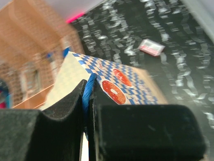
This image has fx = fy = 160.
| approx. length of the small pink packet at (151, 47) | 73 mm |
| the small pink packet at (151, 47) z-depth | 528 mm |
